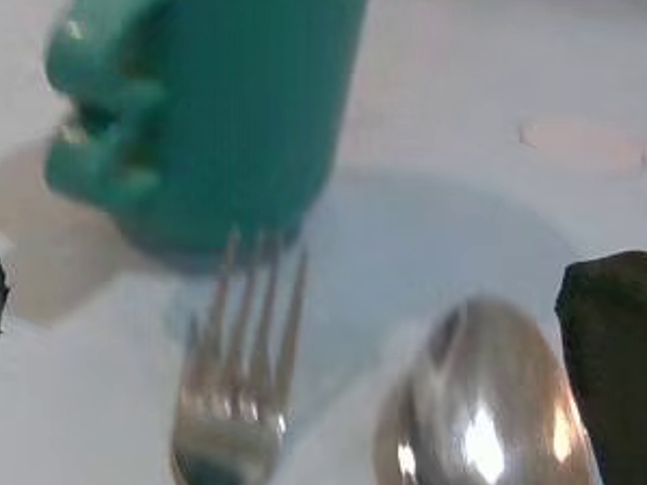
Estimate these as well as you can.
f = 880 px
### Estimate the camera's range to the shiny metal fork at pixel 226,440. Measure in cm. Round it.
19 cm from the camera.

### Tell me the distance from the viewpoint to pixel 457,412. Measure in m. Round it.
Maybe 0.18 m.

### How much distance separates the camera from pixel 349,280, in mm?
Close to 244 mm.

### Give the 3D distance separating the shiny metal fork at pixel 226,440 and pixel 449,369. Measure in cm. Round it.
Around 5 cm, point to point.

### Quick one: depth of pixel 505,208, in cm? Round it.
The camera is 29 cm from pixel 505,208.

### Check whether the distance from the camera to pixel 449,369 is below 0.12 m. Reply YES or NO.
NO.

